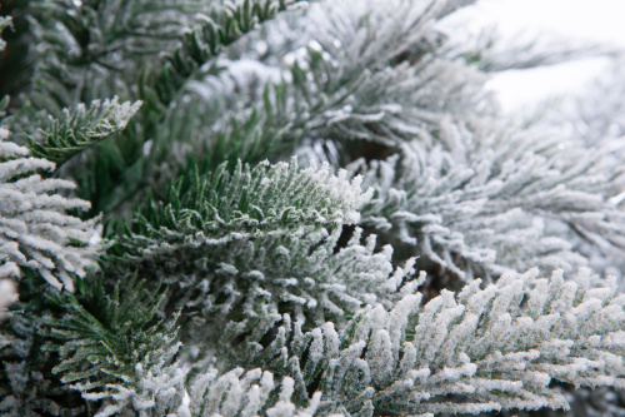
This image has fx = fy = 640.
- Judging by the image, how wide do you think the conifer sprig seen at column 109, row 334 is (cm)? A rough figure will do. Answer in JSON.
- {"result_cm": 6}
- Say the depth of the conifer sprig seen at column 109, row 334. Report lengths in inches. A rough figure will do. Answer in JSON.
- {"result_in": 13}
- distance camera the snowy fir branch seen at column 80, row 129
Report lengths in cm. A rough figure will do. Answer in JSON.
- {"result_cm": 33}
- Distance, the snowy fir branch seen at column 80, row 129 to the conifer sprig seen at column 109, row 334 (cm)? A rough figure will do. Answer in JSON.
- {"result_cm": 10}
